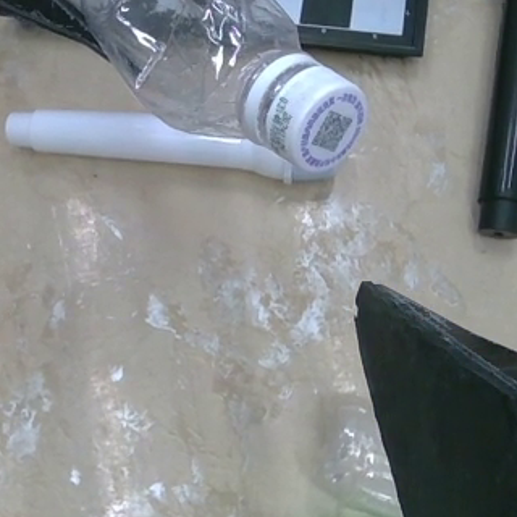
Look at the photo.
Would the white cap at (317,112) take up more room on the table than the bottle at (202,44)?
No.
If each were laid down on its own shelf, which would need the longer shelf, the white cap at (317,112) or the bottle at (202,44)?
The bottle.
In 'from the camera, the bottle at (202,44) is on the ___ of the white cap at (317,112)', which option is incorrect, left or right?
Right.
